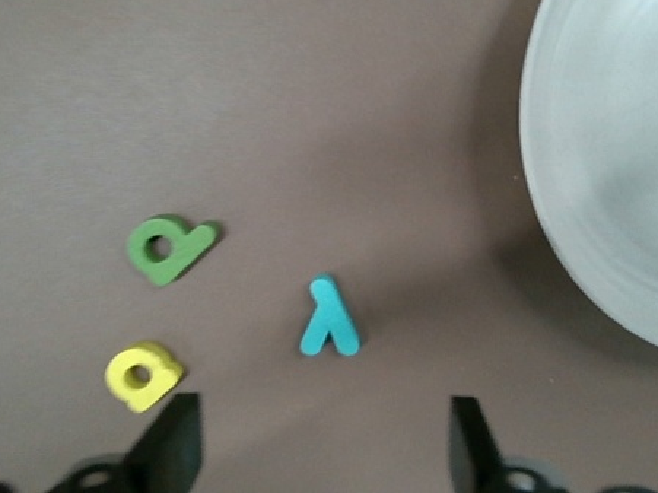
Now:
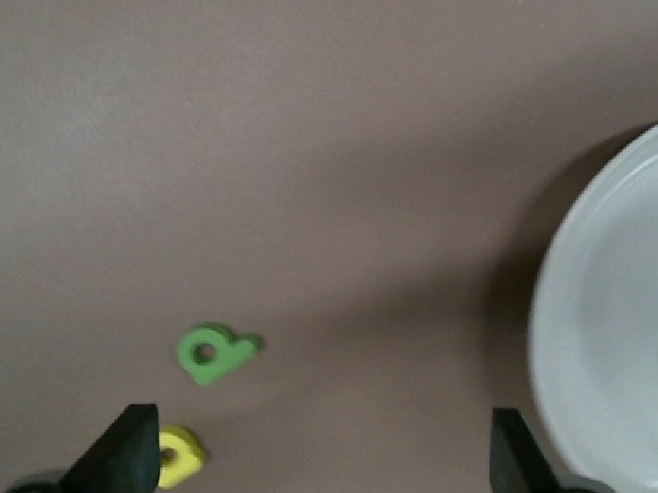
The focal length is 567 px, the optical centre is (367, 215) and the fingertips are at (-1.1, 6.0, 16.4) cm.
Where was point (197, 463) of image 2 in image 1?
[172, 377]
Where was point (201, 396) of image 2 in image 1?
[166, 302]
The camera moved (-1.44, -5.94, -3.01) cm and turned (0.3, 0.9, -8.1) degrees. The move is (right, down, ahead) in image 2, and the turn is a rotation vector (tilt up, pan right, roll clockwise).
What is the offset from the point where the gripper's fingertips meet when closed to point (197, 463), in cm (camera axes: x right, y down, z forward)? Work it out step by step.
Same point in image 1: (172, 377)
Lens distortion: small
With the camera's turn undone = (172, 377) rotated by (-0.3, -0.9, 8.1) degrees = (140, 351)
Parallax in y = 351 − 463 = -112 px
Pixels from centre = 351 − 215 = 136 px
Depth = (focal length × move down − pixels from centre × move ahead) ÷ parallax = (567 × (-5.94) − 136 × (-3.01)) ÷ (-112) = (-3367.98 − (-409.36)) ÷ (-112) = -2958.62 ÷ (-112) = 26.4 cm
Right of the camera ≈ -8.0 cm
Down from the camera ≈ 11.7 cm
Offset = (right, down, depth) − fingertips = (-8.0, 11.7, 26.4) − (-1.1, 6.0, 16.4) = (-6.9, 5.7, 10.0) cm
Would the fingertips close on that exact spot? no
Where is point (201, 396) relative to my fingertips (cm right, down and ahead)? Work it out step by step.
Same point in image 1: (166, 302)
Lens distortion: small
With the camera's turn undone = (166, 302) rotated by (-0.3, -0.9, 8.1) degrees = (145, 276)
Parallax in y = 276 − 396 = -120 px
Pixels from centre = 276 − 215 = 61 px
Depth = (focal length × move down − pixels from centre × move ahead) ÷ parallax = (567 × (-5.94) − 61 × (-3.01)) ÷ (-120) = (-3367.98 − (-183.61)) ÷ (-120) = -3184.37 ÷ (-120) = 26.5 cm
Right of the camera = (x − centre x) × depth ÷ focal length = (201 − 367) × 26.5 ÷ 567 = -7.8 cm
Down from the camera = (y − centre y) × depth ÷ focal length = (396 − 215) × 26.5 ÷ 567 = 8.5 cm
Offset = (right, down, depth) − fingertips = (-7.8, 8.5, 26.5) − (-1.1, 6.0, 16.4) = (-6.7, 2.5, 10.1) cm
Would the fingertips close on that exact spot? no
